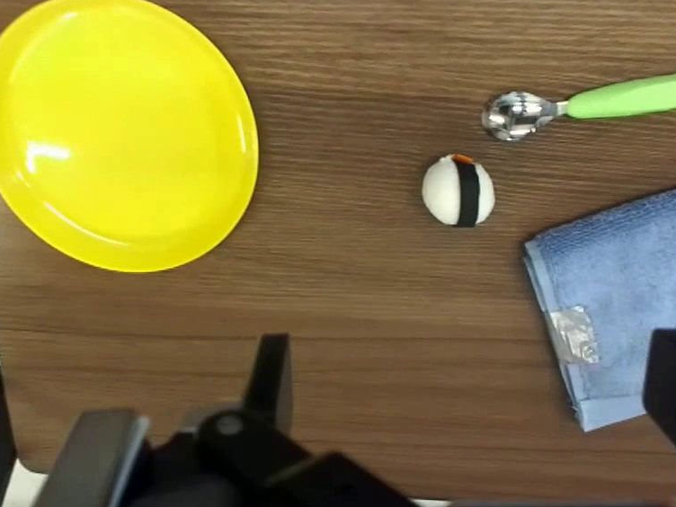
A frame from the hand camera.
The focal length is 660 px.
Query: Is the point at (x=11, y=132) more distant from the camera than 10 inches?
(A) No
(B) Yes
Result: B
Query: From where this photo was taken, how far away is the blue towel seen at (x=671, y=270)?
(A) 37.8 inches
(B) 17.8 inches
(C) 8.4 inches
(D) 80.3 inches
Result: B
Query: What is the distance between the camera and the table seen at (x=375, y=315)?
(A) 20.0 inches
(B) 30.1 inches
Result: A
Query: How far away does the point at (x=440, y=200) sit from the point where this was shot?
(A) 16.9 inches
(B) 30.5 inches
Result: A
